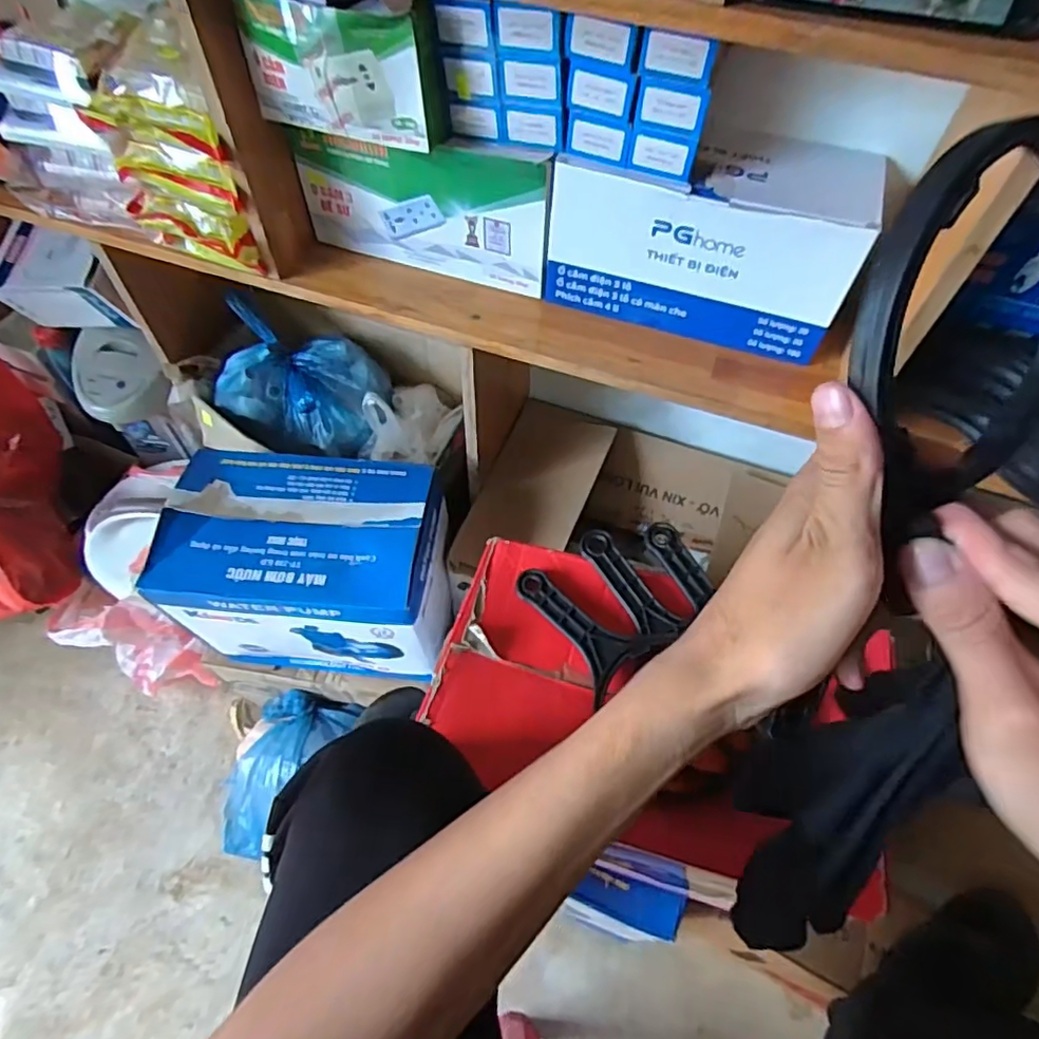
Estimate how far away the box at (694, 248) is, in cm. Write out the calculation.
Opposite edges: (551, 187), (877, 240)
True span ~ 32.5 cm
Span in pixels = sqrt((877 - 551)**2 + (240 - 187)**2) = 330 px
Focal length ~ 620 px
Depth = focal length * true span / span in pixels = 620 * 32.5 / 330 = 61.1 cm
